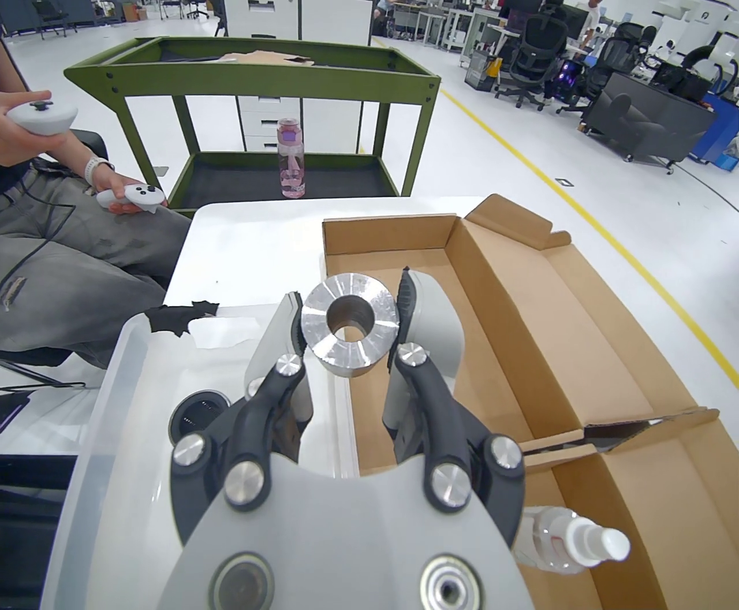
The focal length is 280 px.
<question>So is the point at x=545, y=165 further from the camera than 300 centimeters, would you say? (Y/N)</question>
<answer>N.</answer>
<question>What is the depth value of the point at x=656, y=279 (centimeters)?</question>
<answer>143.5 centimeters.</answer>
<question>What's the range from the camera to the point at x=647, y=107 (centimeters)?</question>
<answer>231.7 centimeters.</answer>
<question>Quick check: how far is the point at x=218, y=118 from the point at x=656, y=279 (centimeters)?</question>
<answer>329.6 centimeters.</answer>
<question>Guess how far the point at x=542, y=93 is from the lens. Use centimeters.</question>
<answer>355.0 centimeters.</answer>
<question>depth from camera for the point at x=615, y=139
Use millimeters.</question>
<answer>2651 millimeters.</answer>
